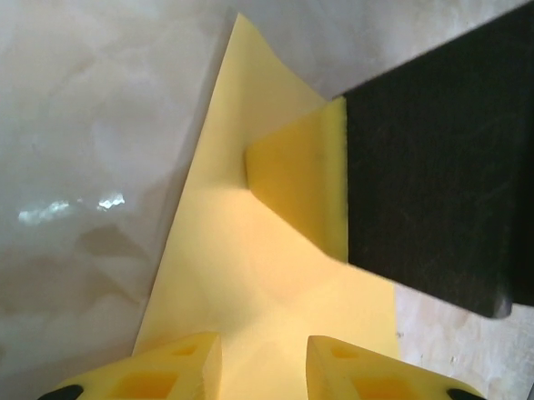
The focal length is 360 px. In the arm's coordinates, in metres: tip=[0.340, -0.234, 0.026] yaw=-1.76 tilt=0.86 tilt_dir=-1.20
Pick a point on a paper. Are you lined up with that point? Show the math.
Paper: pixel (238, 245)
Going straight down, the gripper lands at: (229, 337)
Error right in the image ≈ 0.003 m
Error up in the image ≈ 0.027 m
Image right, in the arm's axes = (cos(yaw), sin(yaw)) = (cos(-1.76), sin(-1.76)) = (-0.188, -0.982)
Image up, in the arm's axes = (-sin(yaw), cos(yaw)) = (0.982, -0.188)
Move = error right · image right + error up · image up = 0.003 · (-0.188, -0.982) + 0.027 · (0.982, -0.188) = (0.026, -0.008) m
Target = tip + move = (0.340, -0.234) + (0.026, -0.008) = (0.366, -0.242) m
Length of the move = √(0.026² + (-0.008)²) = 0.027 m
Lined up (within 0.02 m)? 0.027 ≥ 0.02, so no
